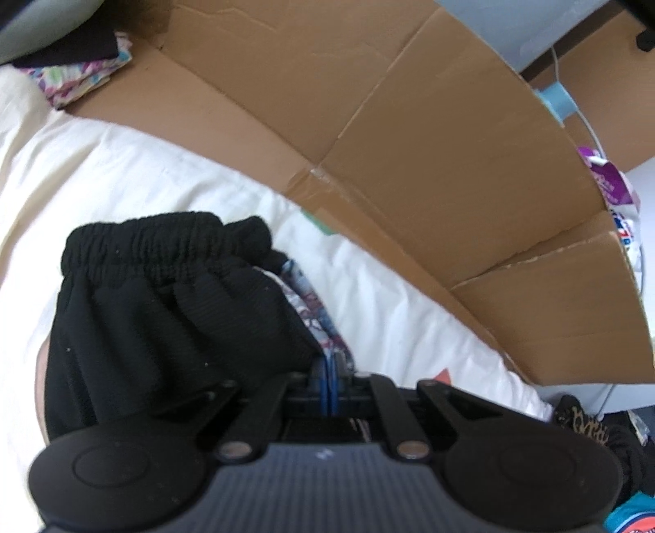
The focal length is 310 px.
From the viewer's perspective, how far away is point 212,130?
0.272 metres

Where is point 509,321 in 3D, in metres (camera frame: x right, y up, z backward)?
(0.236, -0.049, -0.328)

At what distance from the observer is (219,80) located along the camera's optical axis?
279mm

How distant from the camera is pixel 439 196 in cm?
26.3

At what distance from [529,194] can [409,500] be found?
25.1 cm

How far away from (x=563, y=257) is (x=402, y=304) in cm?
16.8

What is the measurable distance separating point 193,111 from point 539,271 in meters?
0.407

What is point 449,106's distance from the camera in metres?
0.195

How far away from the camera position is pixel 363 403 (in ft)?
0.312

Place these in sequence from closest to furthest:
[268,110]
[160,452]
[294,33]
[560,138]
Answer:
[160,452] → [560,138] → [294,33] → [268,110]

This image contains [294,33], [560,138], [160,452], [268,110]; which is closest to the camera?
[160,452]

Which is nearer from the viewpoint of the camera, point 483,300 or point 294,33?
point 294,33

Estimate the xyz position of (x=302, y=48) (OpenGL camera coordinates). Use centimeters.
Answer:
(-2.2, 21.9, -21.5)

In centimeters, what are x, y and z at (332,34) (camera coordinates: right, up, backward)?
(0.6, 21.6, -19.2)

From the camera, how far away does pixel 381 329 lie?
0.852ft

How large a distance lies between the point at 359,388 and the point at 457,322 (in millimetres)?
243

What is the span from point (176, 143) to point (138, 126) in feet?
0.179

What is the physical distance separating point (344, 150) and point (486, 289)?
22.2 centimetres

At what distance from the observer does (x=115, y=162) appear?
0.187 metres

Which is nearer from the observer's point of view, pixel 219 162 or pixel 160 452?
pixel 160 452

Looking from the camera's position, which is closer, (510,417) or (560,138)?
(510,417)

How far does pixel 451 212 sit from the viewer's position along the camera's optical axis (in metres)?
0.268

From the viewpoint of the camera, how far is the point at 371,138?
258 mm
